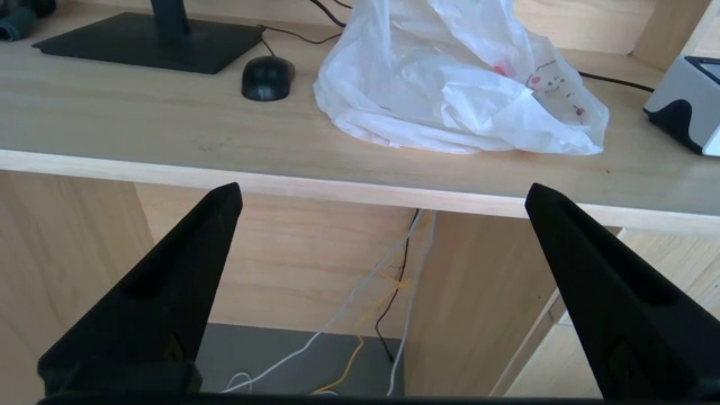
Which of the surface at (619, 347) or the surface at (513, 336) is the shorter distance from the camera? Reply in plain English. Of the two, the surface at (619, 347) and the surface at (513, 336), the one nearest the camera is the surface at (619, 347).
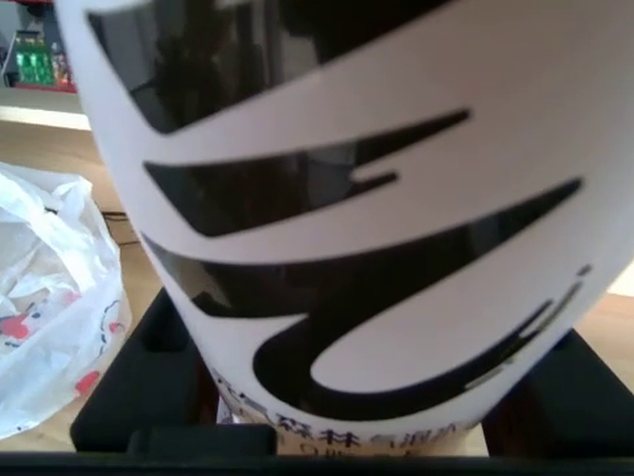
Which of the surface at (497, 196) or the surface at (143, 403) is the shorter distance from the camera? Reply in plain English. Of the two, the surface at (497, 196) and the surface at (143, 403), the one nearest the camera is the surface at (497, 196).
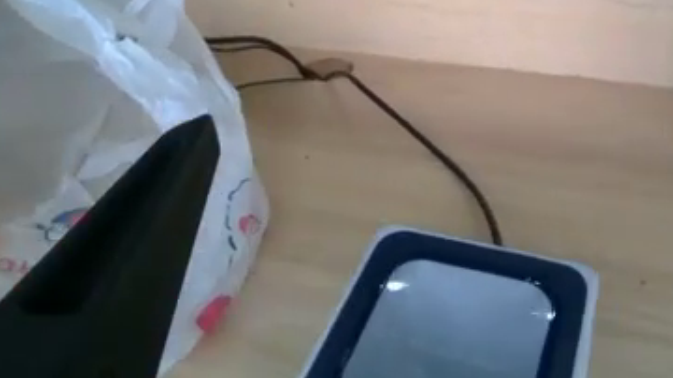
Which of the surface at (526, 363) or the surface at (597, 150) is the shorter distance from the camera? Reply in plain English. Of the two, the surface at (526, 363) and the surface at (597, 150), the one nearest the camera is the surface at (526, 363).
